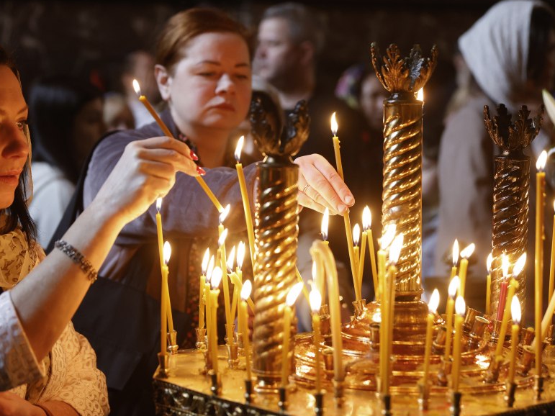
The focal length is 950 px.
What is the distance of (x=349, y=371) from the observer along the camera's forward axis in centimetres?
143

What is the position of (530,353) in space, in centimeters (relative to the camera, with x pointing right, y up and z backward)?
(40, -23, -151)

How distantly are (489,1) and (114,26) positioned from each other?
1.96 meters

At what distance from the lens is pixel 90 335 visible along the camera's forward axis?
225cm

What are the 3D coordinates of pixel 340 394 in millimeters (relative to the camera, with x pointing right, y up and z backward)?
(87, -256, -1307)

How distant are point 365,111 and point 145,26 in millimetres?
1228

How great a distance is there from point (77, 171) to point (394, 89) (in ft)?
7.85

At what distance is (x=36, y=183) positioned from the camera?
11.7ft

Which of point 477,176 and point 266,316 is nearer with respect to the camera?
point 266,316

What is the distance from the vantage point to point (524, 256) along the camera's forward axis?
1.60 metres

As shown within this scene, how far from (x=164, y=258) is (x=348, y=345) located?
33cm

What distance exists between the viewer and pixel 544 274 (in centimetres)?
294

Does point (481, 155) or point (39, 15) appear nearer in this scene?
point (481, 155)

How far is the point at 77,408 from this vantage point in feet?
5.60

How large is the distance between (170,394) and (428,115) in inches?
150

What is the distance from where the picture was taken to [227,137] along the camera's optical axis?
2.69m

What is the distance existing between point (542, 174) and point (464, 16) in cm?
398

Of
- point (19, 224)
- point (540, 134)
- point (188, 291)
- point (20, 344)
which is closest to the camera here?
point (20, 344)

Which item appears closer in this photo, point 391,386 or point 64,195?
point 391,386

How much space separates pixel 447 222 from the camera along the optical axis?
334 centimetres

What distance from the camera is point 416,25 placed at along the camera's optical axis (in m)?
5.00

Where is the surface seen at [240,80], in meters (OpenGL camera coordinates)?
(-0.10, 0.35, -2.59)

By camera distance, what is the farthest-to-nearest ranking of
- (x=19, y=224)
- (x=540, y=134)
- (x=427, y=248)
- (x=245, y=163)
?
(x=427, y=248) > (x=540, y=134) > (x=245, y=163) > (x=19, y=224)
